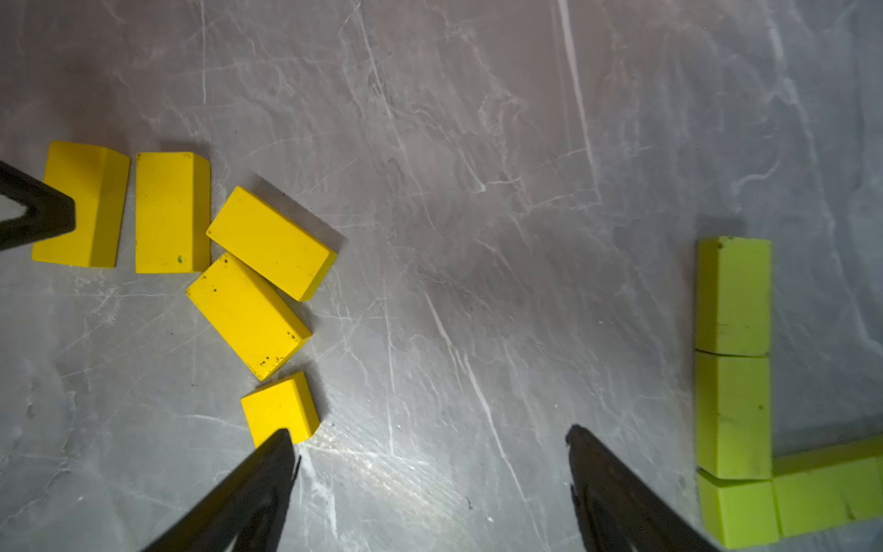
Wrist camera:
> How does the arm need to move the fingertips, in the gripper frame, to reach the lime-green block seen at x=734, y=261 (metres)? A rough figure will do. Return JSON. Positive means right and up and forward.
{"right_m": 0.17, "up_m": 0.02, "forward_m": 0.09}
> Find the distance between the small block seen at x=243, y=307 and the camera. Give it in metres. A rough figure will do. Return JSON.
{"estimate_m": 0.16}
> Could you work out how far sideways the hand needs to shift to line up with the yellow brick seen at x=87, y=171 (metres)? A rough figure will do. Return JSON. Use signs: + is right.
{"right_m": -0.19}
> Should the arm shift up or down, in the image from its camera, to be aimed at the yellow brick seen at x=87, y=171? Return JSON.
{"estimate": "up"}
